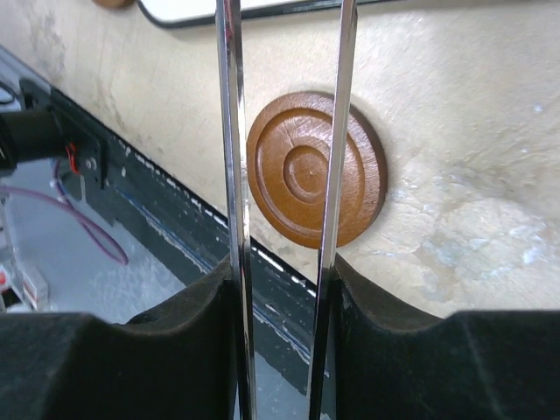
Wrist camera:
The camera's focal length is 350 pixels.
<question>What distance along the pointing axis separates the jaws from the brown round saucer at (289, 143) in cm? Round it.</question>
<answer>~11 cm.</answer>
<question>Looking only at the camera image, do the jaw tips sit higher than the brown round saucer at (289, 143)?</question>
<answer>No.</answer>
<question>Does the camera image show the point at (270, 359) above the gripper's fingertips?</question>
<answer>No.</answer>
